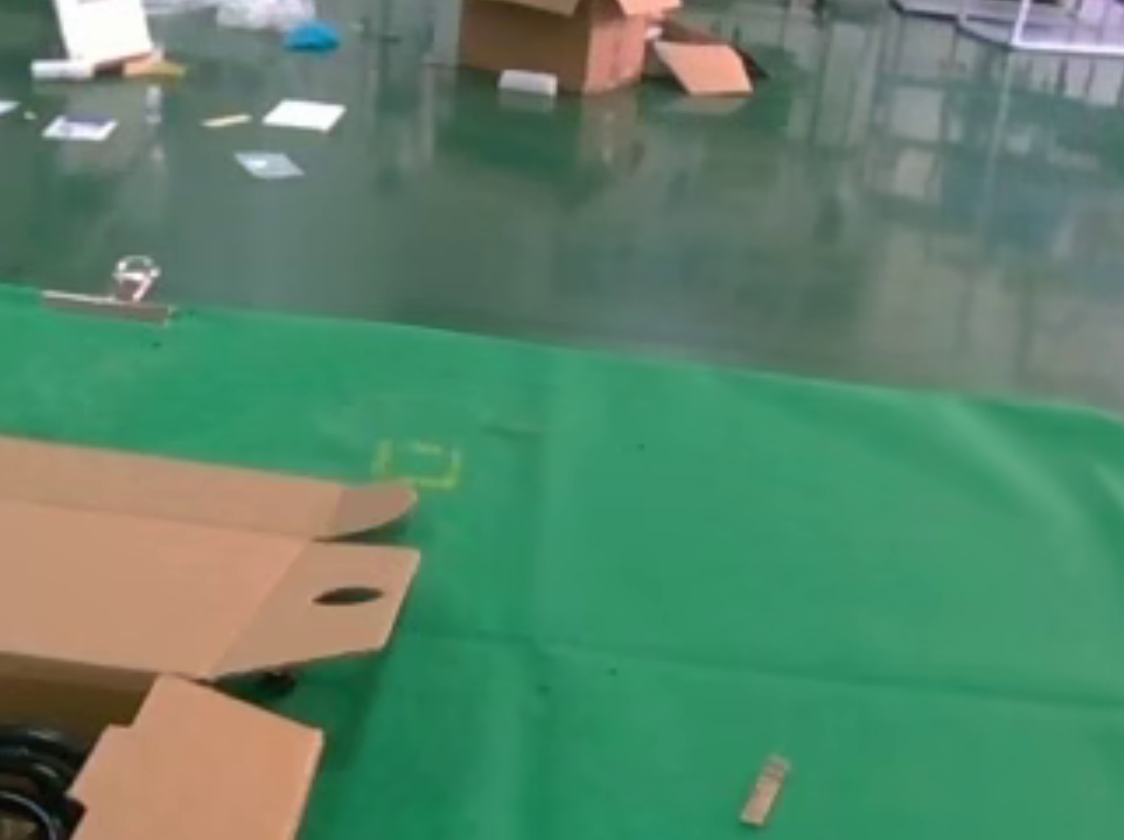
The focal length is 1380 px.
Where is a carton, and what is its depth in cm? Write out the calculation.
Position in the image: (565, 19)
Endpoints: (462, 9), (646, 31)
Size in the image = sqrt((646 - 462)**2 + (31 - 9)**2) = 185 px
True size ~ 58.5 cm
Distance from the camera = focal length * true size / size in the image = 1380 * 58.5 / 185 = 436.4 cm
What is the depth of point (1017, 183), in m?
4.047
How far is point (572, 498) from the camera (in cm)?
61.0
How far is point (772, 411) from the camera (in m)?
0.709
